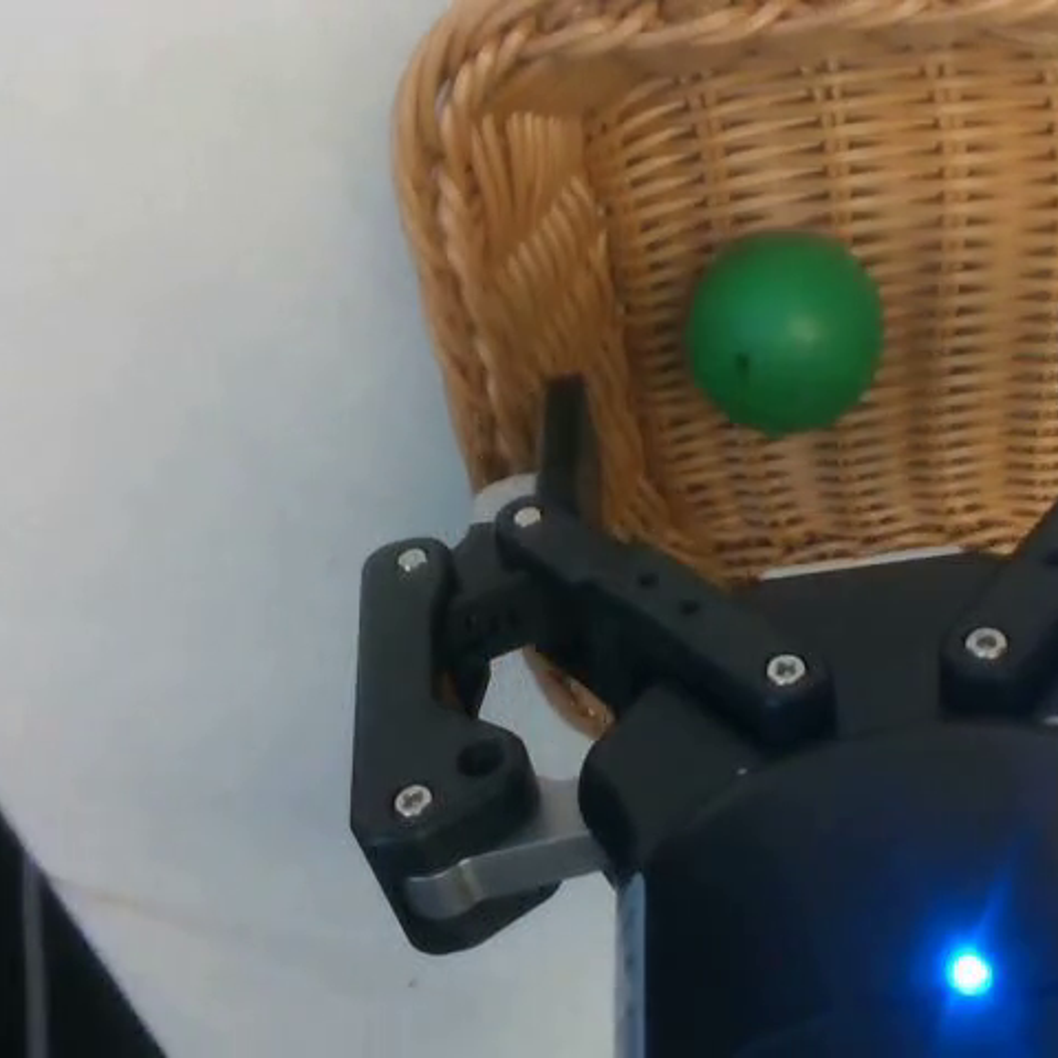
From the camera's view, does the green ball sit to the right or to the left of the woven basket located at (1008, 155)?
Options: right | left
left
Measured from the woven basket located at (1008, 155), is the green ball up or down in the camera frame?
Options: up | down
down
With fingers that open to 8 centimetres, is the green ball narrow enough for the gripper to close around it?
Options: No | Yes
Yes
